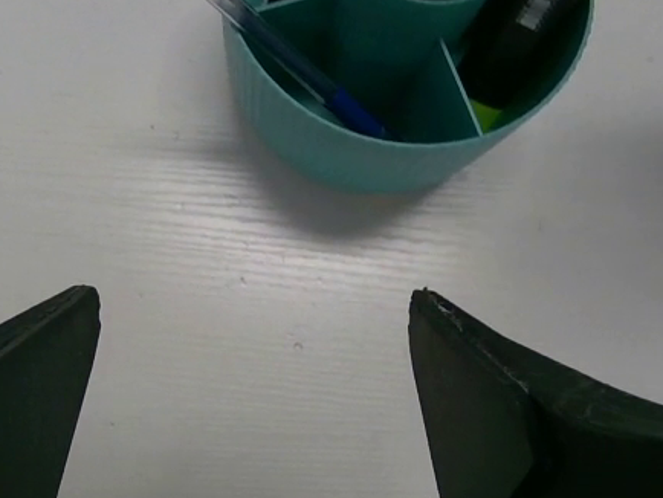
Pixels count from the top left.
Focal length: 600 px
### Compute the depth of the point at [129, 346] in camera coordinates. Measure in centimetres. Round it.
29 cm

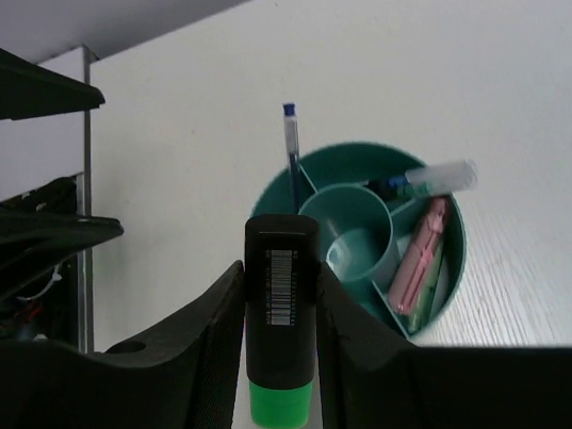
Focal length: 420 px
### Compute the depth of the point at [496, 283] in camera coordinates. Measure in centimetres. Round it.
33 cm

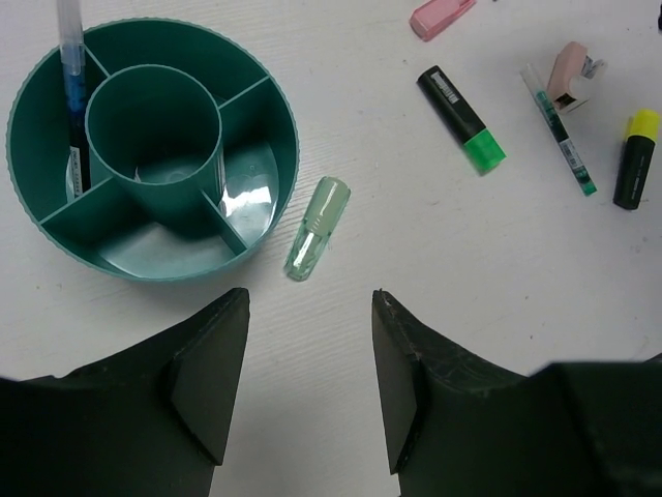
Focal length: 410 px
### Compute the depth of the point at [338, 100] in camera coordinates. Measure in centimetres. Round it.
35 cm

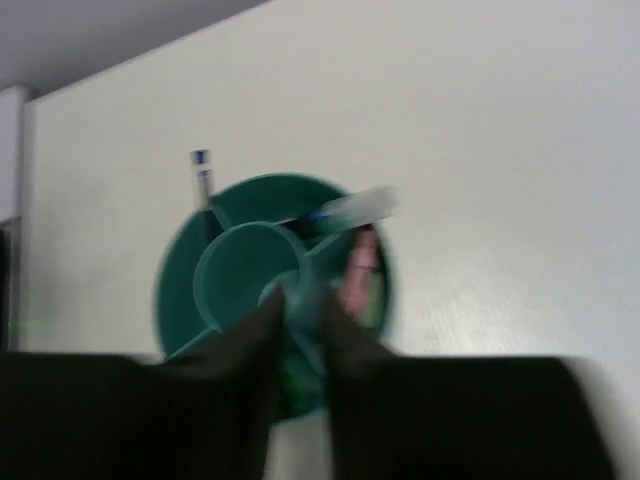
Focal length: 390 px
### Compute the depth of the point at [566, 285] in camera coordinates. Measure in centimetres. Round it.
28 cm

